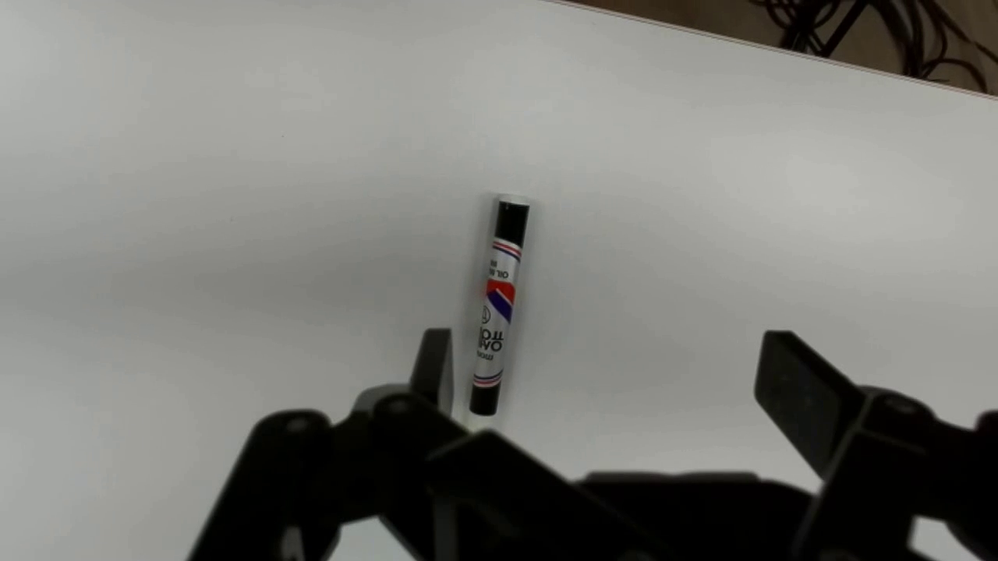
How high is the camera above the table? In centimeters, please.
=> 29.9
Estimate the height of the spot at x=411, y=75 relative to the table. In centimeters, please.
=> 0.0
